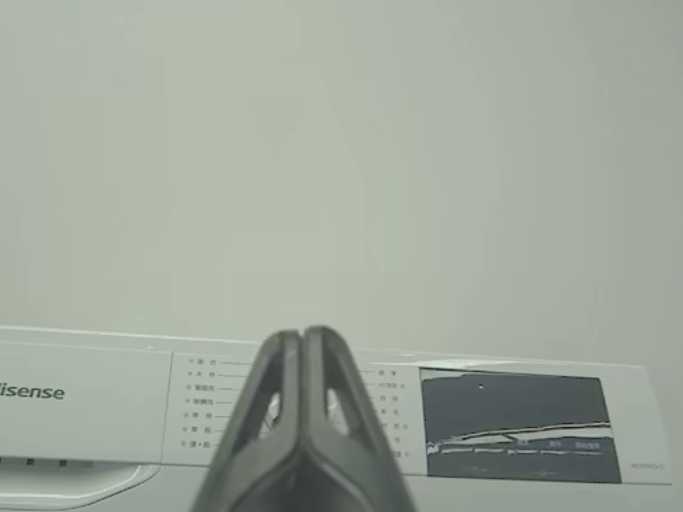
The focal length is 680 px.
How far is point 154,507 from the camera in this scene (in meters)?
0.452

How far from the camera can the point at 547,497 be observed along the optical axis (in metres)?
0.508

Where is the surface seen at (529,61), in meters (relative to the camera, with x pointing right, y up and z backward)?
(0.331, 0.343, -1.227)

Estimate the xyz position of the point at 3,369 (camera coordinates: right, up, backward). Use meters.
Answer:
(-0.246, -0.083, -0.473)

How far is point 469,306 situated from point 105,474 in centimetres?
66.4

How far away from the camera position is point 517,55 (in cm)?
122.8

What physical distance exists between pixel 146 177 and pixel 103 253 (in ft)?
0.475

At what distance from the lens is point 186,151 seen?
3.601 ft

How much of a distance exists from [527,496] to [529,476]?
0.015m

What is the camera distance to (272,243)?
1.045m

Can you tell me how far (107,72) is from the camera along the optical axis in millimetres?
1098

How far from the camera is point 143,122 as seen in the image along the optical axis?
3.662ft

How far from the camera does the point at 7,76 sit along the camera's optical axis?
1.104 m

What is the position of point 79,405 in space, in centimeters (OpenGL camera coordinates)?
(-19.0, -10.8, -47.2)

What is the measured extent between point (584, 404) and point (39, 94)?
0.974 metres

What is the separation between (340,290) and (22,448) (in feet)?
2.071

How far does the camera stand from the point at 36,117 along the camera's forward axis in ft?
3.614
